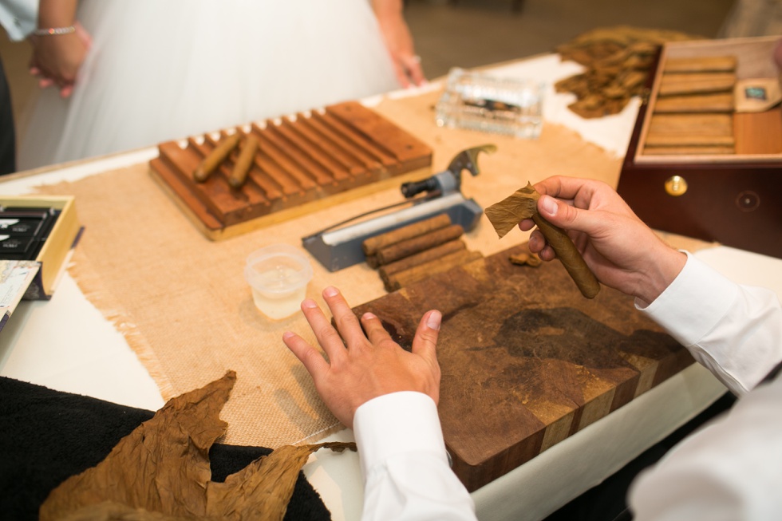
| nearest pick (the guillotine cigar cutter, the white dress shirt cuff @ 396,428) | the white dress shirt cuff |
